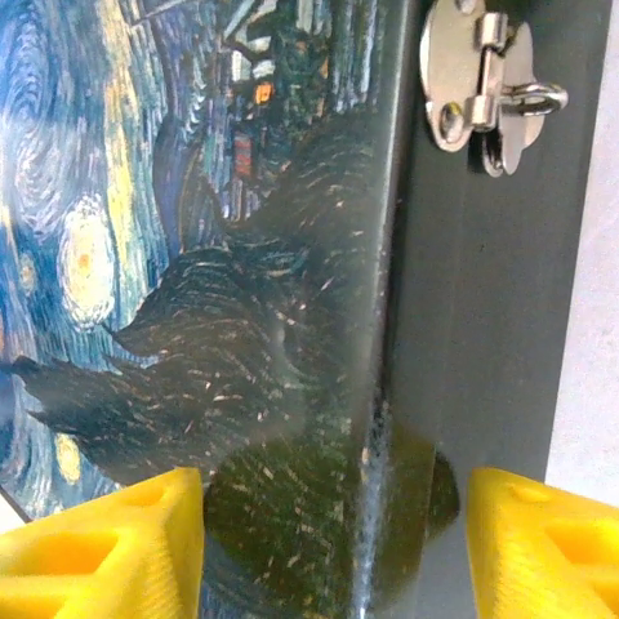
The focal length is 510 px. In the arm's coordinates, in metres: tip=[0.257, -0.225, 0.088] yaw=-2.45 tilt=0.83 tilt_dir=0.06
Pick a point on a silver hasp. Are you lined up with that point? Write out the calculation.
Silver hasp: pixel (482, 84)
Going straight down, the gripper lands at: (337, 494)
Gap right in the picture ≈ 0.031 m
Gap up in the picture ≈ 0.065 m
Picture right, in the arm's axes = (cos(yaw), sin(yaw)) = (cos(-2.45), sin(-2.45)) = (-0.770, -0.638)
Picture up, in the arm's axes = (-sin(yaw), cos(yaw)) = (0.638, -0.770)
Move = gap right · picture right + gap up · picture up = 0.031 · (-0.770, -0.638) + 0.065 · (0.638, -0.770) = (0.018, -0.070) m
Target = tip + move = (0.257, -0.225) + (0.018, -0.070) = (0.275, -0.295) m
Length of the move = √(0.018² + (-0.070)²) = 0.072 m
Lined up (within 0.02 m)? 0.072 ≥ 0.02, so no
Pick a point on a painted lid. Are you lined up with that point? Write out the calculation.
Painted lid: pixel (147, 258)
Going straight down, the gripper lands at: (337, 494)
Gap right in the picture ≈ -0.033 m
Gap up in the picture ≈ 0.044 m
Picture right, in the arm's axes = (cos(yaw), sin(yaw)) = (cos(-2.45), sin(-2.45)) = (-0.770, -0.638)
Picture up, in the arm's axes = (-sin(yaw), cos(yaw)) = (0.638, -0.770)
Move = gap right · picture right + gap up · picture up = -0.033 · (-0.770, -0.638) + 0.044 · (0.638, -0.770) = (0.053, -0.013) m
Target = tip + move = (0.257, -0.225) + (0.053, -0.013) = (0.310, -0.238) m
Length of the move = √(0.053² + (-0.013)²) = 0.055 m
Lined up (within 0.02 m)? 0.055 ≥ 0.02, so no
